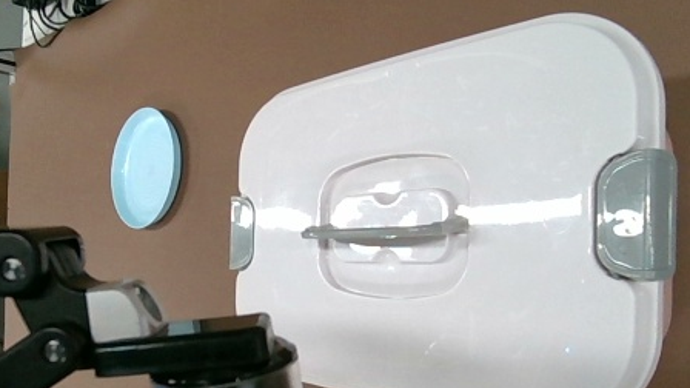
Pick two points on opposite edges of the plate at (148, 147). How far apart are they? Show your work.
True size ~ 18.1 cm
Edges: (146, 108), (146, 227)
Size in the image = 227 - 108 = 119 px
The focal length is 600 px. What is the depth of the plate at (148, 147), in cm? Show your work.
Distance from the camera = focal length * true size / size in the image = 600 * 18.1 / 119 = 91.3 cm
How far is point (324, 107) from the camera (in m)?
0.458
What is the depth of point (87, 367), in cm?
11.8
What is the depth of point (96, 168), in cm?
104.9
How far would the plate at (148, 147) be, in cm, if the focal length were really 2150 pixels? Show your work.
Distance from the camera = focal length * true size / size in the image = 2150 * 18.1 / 119 = 327.0 cm
